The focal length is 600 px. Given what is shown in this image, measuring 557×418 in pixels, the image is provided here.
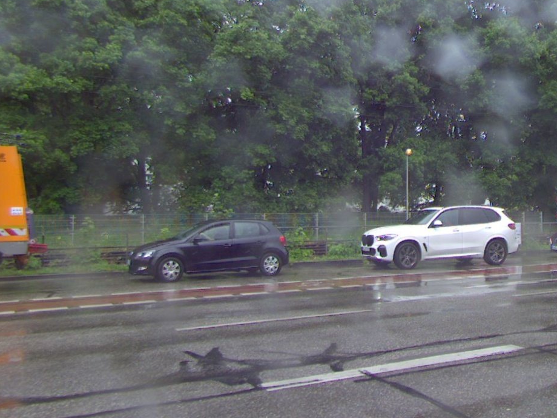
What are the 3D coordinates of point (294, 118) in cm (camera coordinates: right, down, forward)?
(91, -465, 3203)

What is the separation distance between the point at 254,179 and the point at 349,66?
7.74 metres

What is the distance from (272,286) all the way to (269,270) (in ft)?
1.41

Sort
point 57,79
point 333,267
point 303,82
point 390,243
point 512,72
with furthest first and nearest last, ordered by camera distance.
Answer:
point 512,72
point 303,82
point 57,79
point 333,267
point 390,243

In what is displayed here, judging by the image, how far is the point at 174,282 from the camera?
14.6 meters

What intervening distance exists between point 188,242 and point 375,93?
22.0 m

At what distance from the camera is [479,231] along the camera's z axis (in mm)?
17063

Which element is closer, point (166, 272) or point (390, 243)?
point (166, 272)

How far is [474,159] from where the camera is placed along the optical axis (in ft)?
115

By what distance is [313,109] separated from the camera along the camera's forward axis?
30501 mm

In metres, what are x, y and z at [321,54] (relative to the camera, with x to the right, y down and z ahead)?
(2.23, -7.61, 30.31)

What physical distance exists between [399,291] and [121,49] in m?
18.0

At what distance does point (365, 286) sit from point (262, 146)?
14418mm

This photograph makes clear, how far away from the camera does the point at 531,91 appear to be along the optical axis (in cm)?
3364

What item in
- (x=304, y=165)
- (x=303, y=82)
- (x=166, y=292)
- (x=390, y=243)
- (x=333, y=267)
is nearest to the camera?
(x=166, y=292)

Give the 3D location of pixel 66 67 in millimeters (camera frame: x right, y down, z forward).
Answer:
(-8861, -5791, 26805)

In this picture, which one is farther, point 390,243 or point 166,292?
point 390,243

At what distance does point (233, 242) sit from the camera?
1505 cm

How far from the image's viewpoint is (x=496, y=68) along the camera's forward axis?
36646 mm

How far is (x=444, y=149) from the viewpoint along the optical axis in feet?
111

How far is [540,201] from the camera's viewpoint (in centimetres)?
3794

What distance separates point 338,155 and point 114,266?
18.0 meters

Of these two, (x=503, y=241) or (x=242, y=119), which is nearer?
(x=503, y=241)
